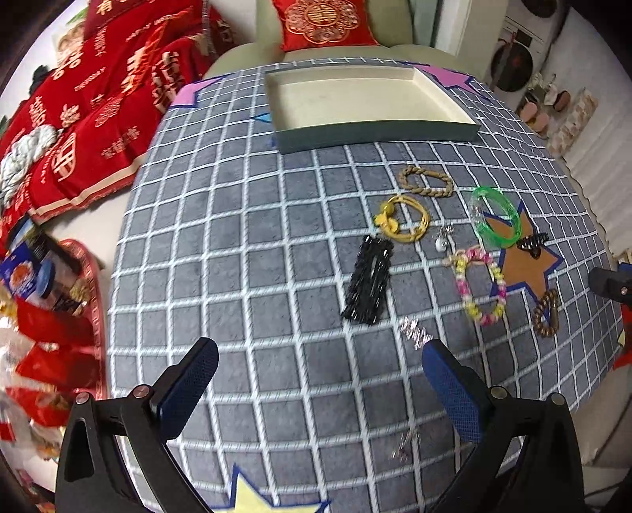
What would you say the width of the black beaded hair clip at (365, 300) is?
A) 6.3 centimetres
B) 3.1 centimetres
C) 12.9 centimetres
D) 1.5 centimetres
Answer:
B
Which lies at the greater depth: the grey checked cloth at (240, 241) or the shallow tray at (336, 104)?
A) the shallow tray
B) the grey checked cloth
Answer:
A
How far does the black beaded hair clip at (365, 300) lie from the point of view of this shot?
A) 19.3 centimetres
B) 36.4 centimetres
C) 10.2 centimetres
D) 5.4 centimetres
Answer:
A
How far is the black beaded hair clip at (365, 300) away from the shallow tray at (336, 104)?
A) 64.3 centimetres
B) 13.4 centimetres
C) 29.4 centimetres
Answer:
C
